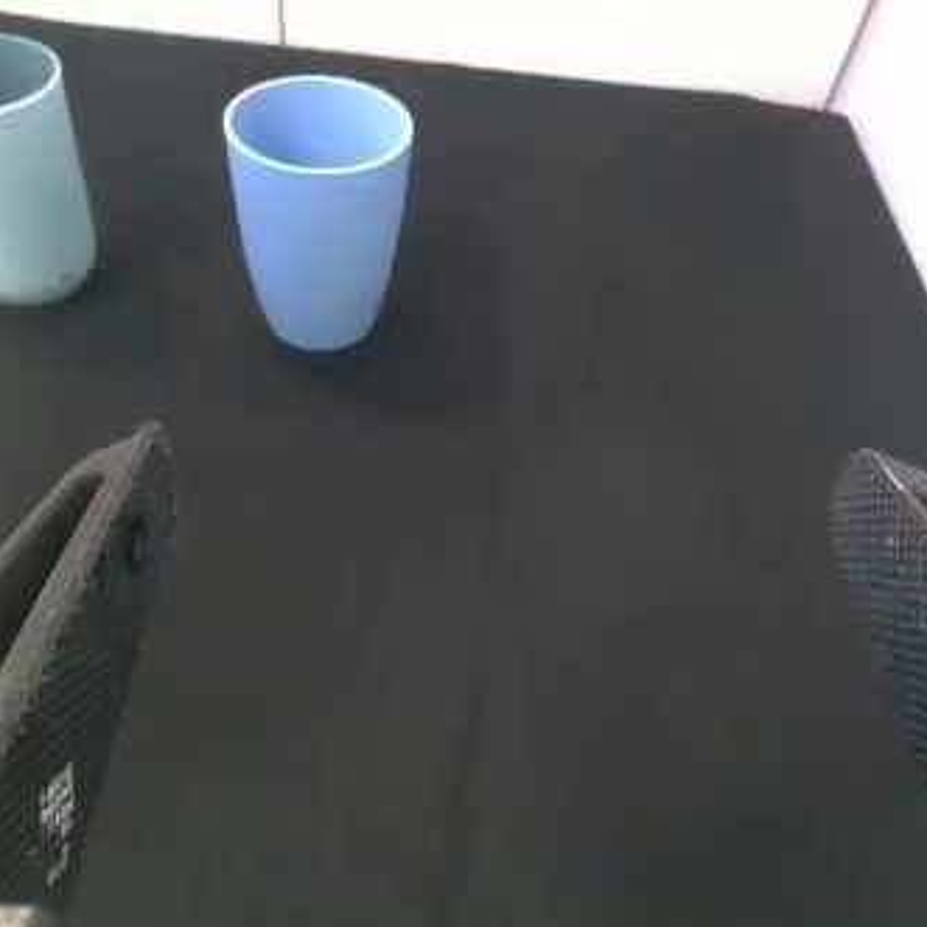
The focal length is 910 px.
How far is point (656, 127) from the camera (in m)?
0.61
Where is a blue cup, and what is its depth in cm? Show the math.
Position in the image: (317, 208)
Edges: (319, 77), (319, 351)
Size in the image = 351 - 77 = 274 px
True size: about 12.0 cm
Depth = focal length * true size / size in the image = 910 * 12.0 / 274 = 39.9 cm
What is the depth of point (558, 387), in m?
0.44
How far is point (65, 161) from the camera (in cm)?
40.2
